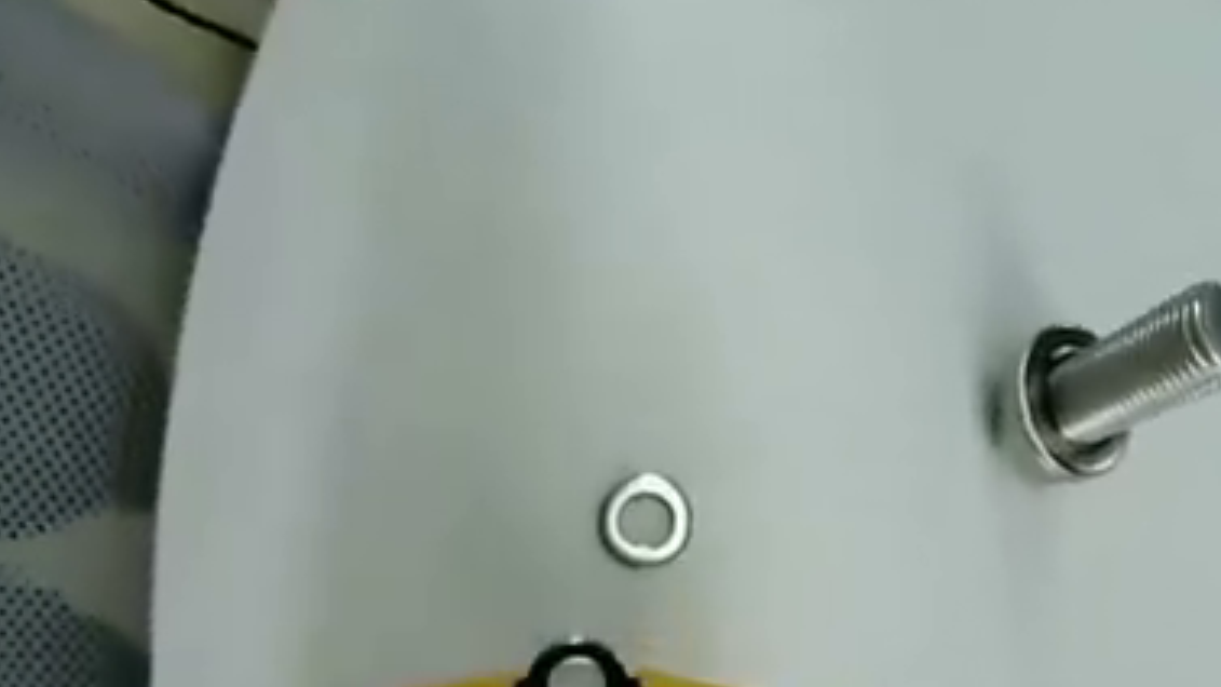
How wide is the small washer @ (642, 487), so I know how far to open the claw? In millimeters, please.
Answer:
18 mm
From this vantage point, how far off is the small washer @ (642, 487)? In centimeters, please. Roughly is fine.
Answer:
14 cm
